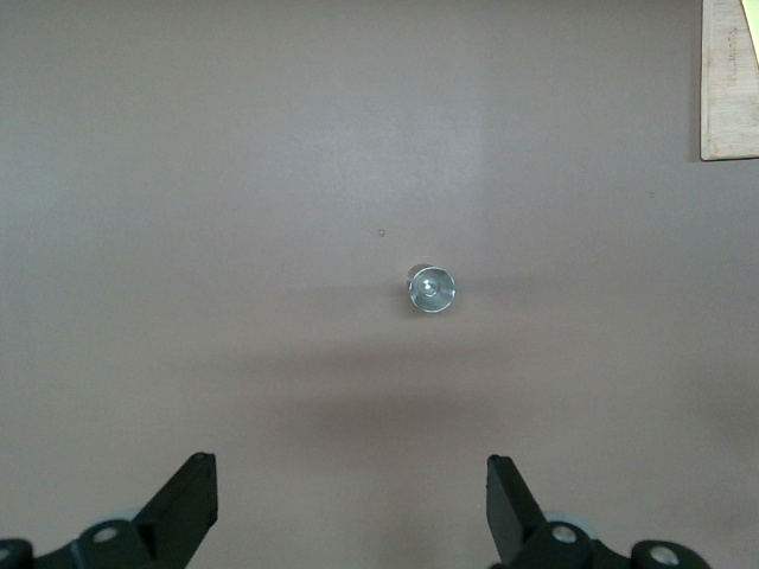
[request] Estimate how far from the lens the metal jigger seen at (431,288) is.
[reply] 500 mm
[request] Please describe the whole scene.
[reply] A small, round, shiny cup-like object sits near the middle of a plain greyish surface. Two black gripper fingers reach in from the bottom edge. Part of a pale board with something yellow on it shows in the top right corner.
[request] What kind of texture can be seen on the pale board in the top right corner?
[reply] A light wood grain
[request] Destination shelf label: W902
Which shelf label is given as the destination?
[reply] W902
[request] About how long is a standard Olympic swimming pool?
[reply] An Olympic swimming pool is 50 metres long.
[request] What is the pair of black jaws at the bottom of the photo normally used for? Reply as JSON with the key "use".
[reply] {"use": "gripping and holding objects"}
